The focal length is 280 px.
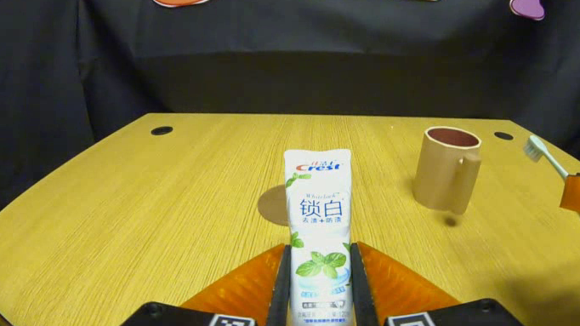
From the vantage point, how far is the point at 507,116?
0.594 meters

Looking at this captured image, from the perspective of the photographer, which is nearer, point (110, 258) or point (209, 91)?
point (110, 258)

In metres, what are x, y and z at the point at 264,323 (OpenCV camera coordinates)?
(-0.010, 0.063, 0.079)

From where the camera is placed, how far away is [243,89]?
0.645 m

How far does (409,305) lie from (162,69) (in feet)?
2.389

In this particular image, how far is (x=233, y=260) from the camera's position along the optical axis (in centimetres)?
24.4

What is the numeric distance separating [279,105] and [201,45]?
10.38 inches

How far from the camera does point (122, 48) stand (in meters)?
0.569

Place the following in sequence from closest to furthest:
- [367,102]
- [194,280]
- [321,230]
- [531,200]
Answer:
[321,230] → [194,280] → [531,200] → [367,102]

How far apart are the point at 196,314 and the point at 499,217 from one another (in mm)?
352

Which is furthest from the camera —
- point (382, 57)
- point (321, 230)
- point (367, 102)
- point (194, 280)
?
point (367, 102)

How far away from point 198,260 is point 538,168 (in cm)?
57.1

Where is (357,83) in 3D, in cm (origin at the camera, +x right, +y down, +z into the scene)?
(16.0, -21.5, 61.2)

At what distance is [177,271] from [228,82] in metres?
0.534

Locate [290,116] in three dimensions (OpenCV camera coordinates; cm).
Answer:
(0.0, -13.2, 67.2)

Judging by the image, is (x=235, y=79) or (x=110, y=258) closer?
(x=110, y=258)

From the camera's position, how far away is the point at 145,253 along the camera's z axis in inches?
9.56

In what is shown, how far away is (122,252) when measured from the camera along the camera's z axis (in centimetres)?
23.8

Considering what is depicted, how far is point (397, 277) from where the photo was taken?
0.340 feet

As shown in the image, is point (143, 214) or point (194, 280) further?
point (143, 214)

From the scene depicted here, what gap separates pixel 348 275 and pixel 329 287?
0.011m

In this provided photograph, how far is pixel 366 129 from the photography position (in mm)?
583

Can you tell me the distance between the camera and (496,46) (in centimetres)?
49.2
